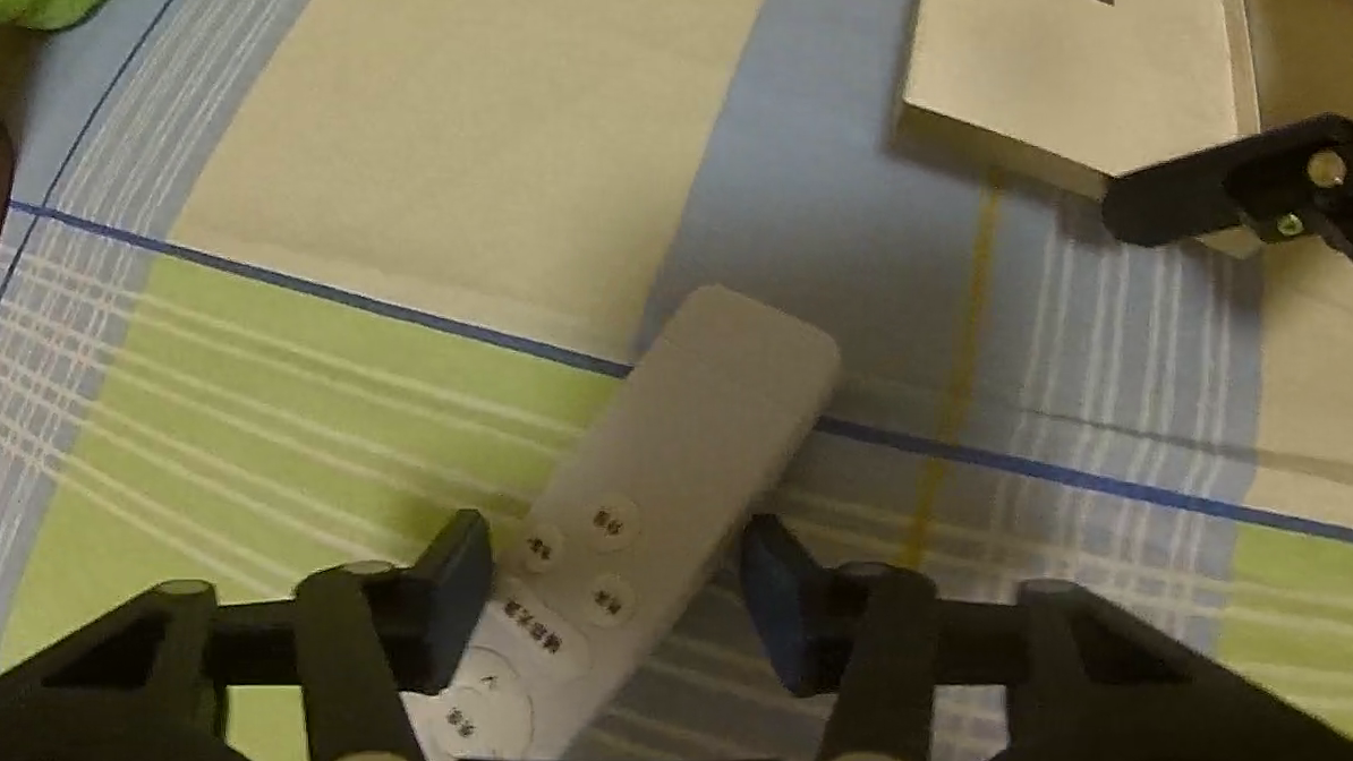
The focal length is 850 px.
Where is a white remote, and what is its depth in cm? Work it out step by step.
Location: (628, 530)
Endpoints: (542, 495), (689, 600)
Span in pixels = √((689 - 542)² + (600 - 495)²) = 181 px
Physical span ≈ 3.3 cm
Distance = focal length · physical span / span in pixels = 850 · 3.3 / 181 = 15.5 cm
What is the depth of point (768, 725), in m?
0.15
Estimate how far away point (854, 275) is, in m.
0.18
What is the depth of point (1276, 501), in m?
0.14
